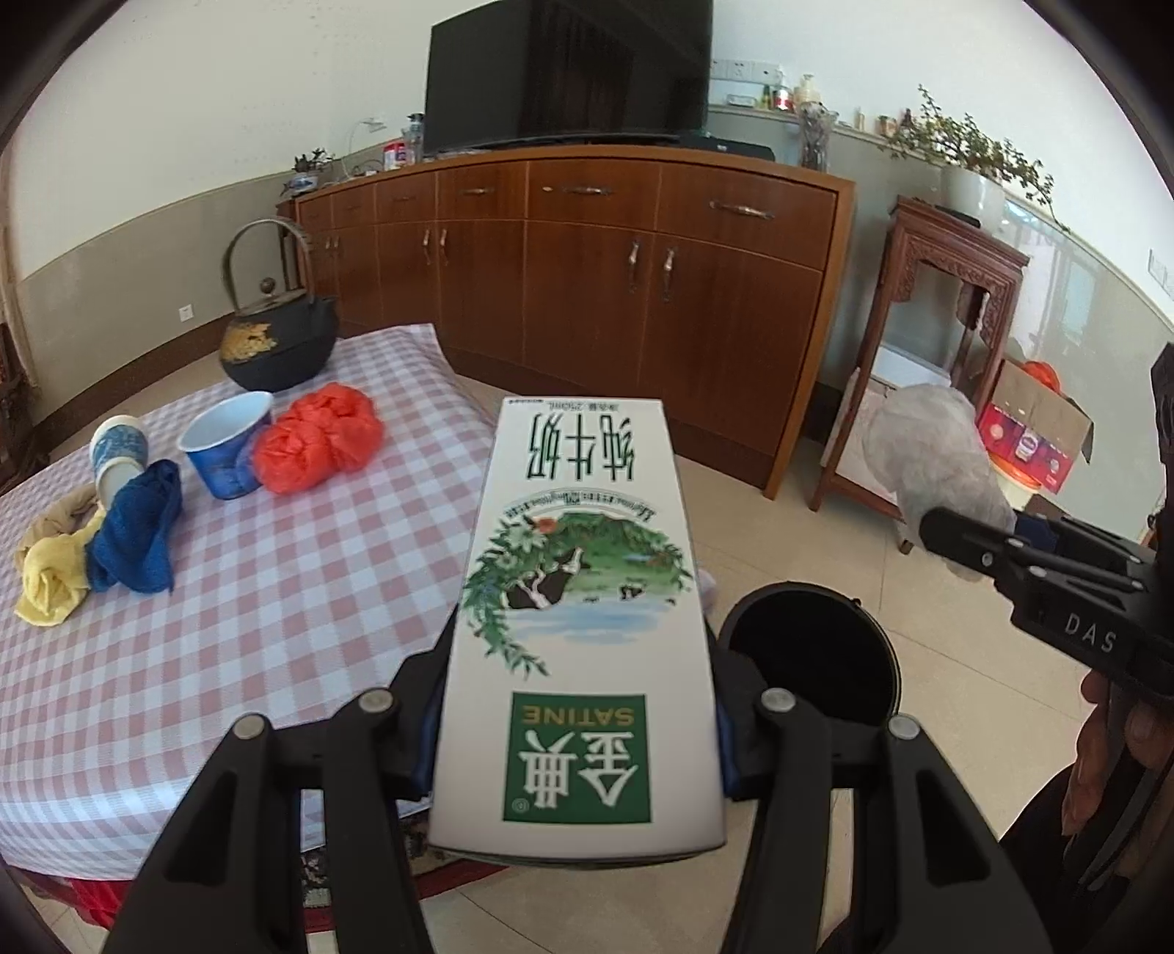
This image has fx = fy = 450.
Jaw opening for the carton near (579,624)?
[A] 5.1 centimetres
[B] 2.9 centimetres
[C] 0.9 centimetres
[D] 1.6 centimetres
A
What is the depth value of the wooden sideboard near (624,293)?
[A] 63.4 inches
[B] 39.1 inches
B
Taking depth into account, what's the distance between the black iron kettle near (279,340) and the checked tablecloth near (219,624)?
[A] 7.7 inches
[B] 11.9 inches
B
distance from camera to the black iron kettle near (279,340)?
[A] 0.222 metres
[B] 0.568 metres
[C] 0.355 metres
C
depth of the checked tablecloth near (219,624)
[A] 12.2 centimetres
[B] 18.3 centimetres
B
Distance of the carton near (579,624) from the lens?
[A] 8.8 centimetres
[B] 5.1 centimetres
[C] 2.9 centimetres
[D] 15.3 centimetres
A
